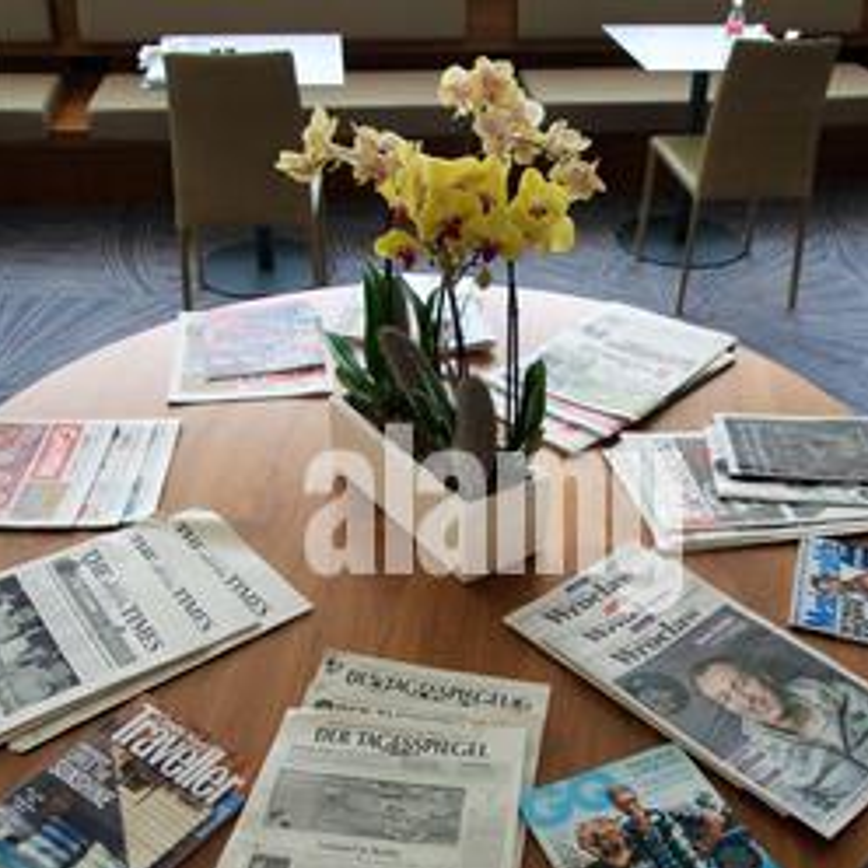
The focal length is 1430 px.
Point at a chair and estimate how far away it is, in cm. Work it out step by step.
Position in the image: (750, 141)
Edges: (677, 313), (810, 40)
Size in pixels = √((810 − 677)² + (313 − 40)²) = 304 px
True size ≈ 88.0 cm
Depth = focal length × true size ÷ size in pixels = 1430 × 88.0 ÷ 304 = 413.9 cm
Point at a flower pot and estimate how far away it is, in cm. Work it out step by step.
Position in the image: (439, 505)
Edges: (330, 439), (530, 554)
Size in pixels = √((530 − 330)² + (554 − 439)²) = 231 px
True size ≈ 32.9 cm
Depth = focal length × true size ÷ size in pixels = 1430 × 32.9 ÷ 231 = 203.7 cm
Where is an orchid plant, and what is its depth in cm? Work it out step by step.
Position in the image: (456, 250)
Edges: (432, 449), (477, 61)
Size in pixels = √((477 − 432)² + (449 − 61)²) = 391 px
True size ≈ 50.8 cm
Depth = focal length × true size ÷ size in pixels = 1430 × 50.8 ÷ 391 = 185.8 cm
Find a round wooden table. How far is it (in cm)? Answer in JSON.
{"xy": [418, 628], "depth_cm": 197.7}
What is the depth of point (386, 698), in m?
1.856
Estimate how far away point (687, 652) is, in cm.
192.9
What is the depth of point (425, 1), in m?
5.351
